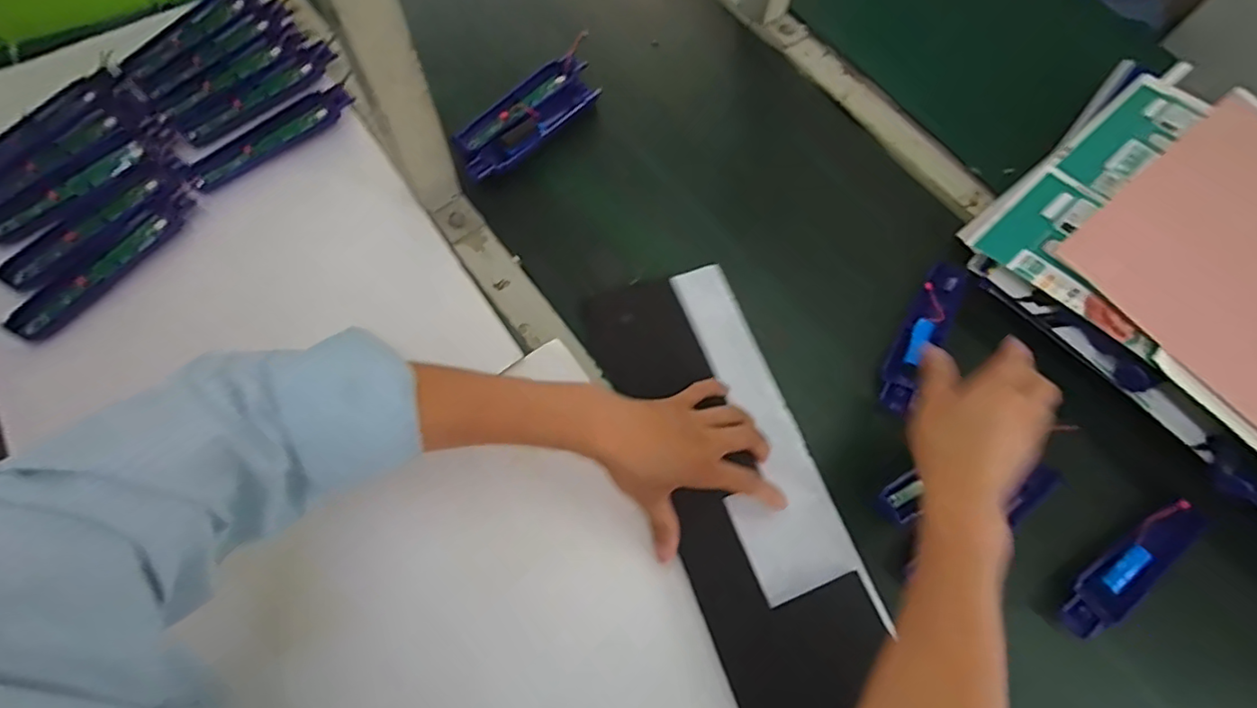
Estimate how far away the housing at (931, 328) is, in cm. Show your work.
Edges: (956, 265), (888, 410)
Physical size ≈ 15.0 cm
Apparent size = √((956 − 888)² + (410 − 265)²) = 160 px
Focal length ≈ 580 px
Distance = focal length × physical size ÷ apparent size = 580 × 15.0 ÷ 160 = 54.4 cm
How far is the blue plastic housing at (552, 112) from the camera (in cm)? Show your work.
Edges: (462, 163), (587, 65)
Physical size ≈ 16.5 cm
Apparent size = √((587 − 462)² + (163 − 65)²) = 159 px
Distance = focal length × physical size ÷ apparent size = 580 × 16.5 ÷ 159 = 60.2 cm
